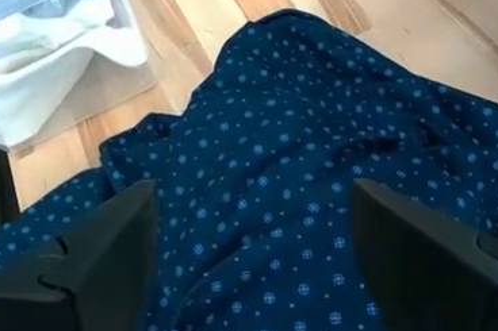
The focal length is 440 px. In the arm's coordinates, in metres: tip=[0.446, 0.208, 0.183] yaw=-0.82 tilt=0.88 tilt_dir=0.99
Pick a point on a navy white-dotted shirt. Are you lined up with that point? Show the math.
Navy white-dotted shirt: at (332, 226)
Where the gripper would land if lowered straight down: (305, 270)
Error right in the image: about 0.013 m
Error up in the image: about 0.019 m
Image right, in the arm's axes = (cos(yaw), sin(yaw)) = (cos(-0.82), sin(-0.82)) = (0.682, -0.731)
Image up, in the arm's axes = (-sin(yaw), cos(yaw)) = (0.731, 0.682)
Move = error right * image right + error up * image up = 0.013 * (0.682, -0.731) + 0.019 * (0.731, 0.682) = (0.023, 0.003) m
New position = tip + move = (0.446, 0.208) + (0.023, 0.003) = (0.469, 0.211) m
Length of the move = sqrt(0.023^2 + 0.003^2) = 0.023 m
Lined up (within 0.02 m)? 0.023 >= 0.02, so no
